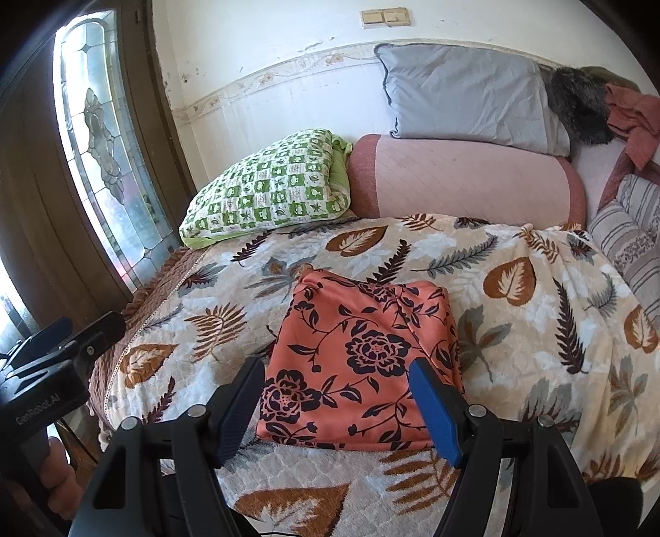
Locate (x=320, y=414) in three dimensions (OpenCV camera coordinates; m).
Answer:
(-0.015, 0.127, 0.243)

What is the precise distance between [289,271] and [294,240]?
4.72 inches

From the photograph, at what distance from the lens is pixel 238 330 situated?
0.416 metres

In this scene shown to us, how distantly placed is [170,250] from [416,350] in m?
1.192

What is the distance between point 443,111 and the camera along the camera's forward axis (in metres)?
0.578

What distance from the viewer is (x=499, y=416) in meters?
0.234

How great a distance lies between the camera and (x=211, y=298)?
509 mm

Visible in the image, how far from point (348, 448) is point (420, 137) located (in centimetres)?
81.8

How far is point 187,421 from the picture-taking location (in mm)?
69

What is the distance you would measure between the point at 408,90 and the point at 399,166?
11.11 inches

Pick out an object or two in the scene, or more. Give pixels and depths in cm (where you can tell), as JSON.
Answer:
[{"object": "grey pillow", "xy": [465, 95], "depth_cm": 52.4}, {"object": "long pink bolster", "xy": [462, 181], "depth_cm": 59.1}, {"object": "white wall", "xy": [289, 62]}, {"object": "striped cushion", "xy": [635, 239]}, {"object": "fluffy leaf-print blanket", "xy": [536, 331], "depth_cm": 31.5}]

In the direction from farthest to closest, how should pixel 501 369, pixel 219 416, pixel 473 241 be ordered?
pixel 473 241
pixel 501 369
pixel 219 416

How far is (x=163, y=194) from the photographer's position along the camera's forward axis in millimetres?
931

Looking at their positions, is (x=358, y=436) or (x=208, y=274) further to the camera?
(x=208, y=274)

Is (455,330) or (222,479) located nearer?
(222,479)

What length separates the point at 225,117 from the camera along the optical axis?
34.95 inches

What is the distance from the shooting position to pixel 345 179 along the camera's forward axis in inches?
26.85

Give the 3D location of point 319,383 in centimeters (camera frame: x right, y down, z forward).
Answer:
(-1.7, 10.6, 27.9)
